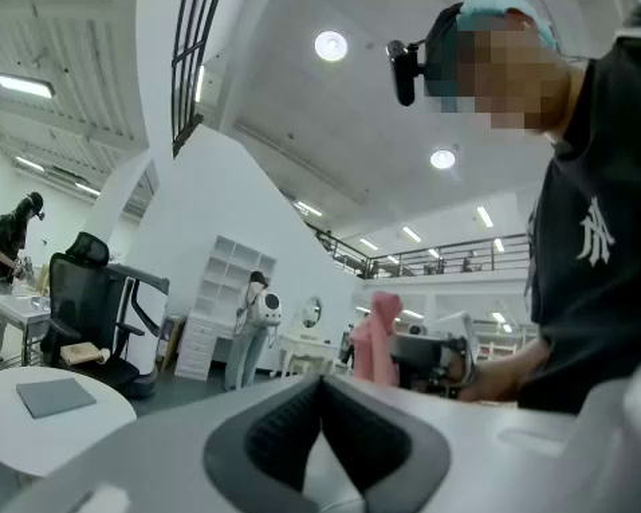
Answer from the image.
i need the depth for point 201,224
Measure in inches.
109.2 inches
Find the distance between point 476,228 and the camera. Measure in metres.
5.584 metres
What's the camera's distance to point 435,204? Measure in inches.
231.1 inches
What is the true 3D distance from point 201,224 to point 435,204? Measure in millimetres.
6316 millimetres
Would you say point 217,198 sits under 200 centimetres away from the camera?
no
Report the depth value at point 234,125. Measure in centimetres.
534.6 centimetres
